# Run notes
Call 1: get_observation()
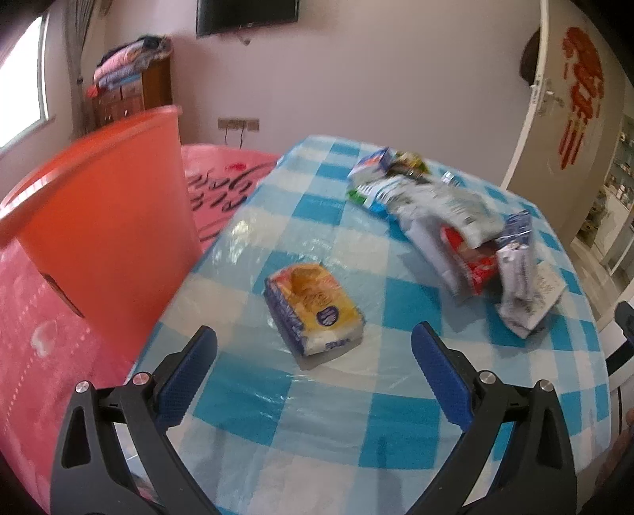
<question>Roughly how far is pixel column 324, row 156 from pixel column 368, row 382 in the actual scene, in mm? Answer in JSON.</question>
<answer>{"value_mm": 368}</answer>
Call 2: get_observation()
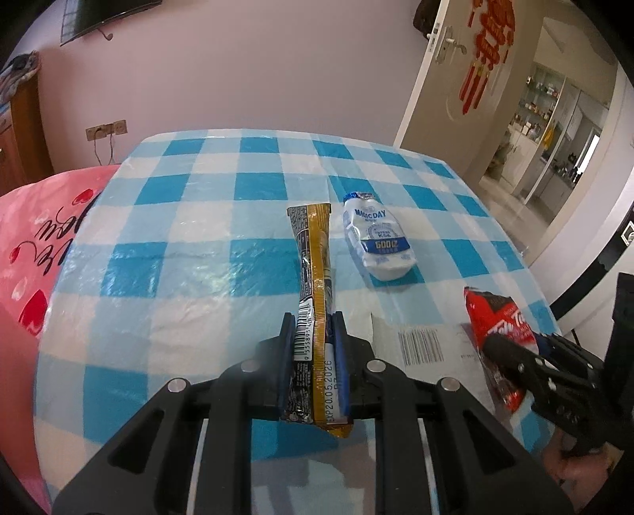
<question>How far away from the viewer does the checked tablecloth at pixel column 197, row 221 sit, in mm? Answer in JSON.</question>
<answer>{"value_mm": 204}</answer>
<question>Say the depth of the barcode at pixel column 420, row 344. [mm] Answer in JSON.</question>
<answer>{"value_mm": 139}</answer>
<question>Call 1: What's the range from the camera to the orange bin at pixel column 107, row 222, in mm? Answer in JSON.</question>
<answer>{"value_mm": 115}</answer>
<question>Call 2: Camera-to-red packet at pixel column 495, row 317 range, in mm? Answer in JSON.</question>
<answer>{"value_mm": 144}</answer>
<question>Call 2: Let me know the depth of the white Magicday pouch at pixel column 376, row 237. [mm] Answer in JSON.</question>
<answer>{"value_mm": 200}</answer>
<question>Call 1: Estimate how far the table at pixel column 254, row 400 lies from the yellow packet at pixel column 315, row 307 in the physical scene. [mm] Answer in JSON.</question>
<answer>{"value_mm": 82}</answer>
